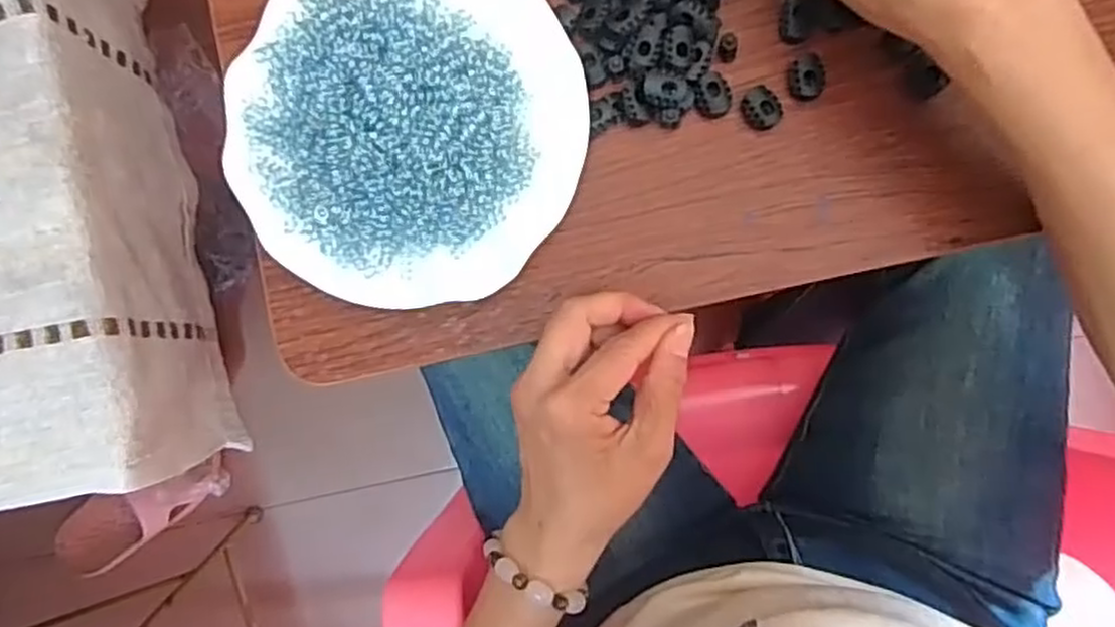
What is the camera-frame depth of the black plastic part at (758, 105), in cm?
39.1
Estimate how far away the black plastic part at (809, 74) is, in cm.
38.9
